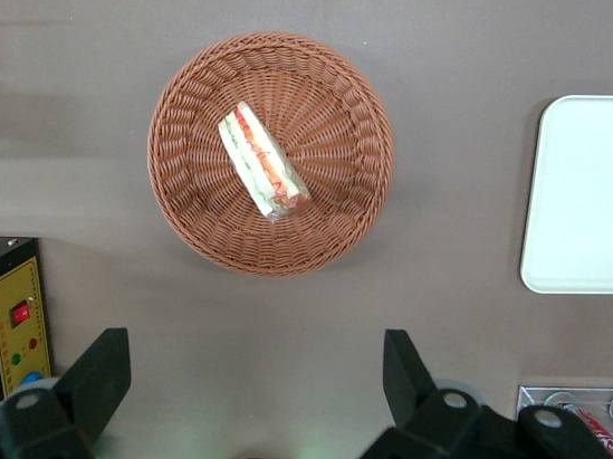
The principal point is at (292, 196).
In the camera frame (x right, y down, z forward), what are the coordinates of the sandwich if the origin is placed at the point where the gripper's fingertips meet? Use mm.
(-19, -90, 313)
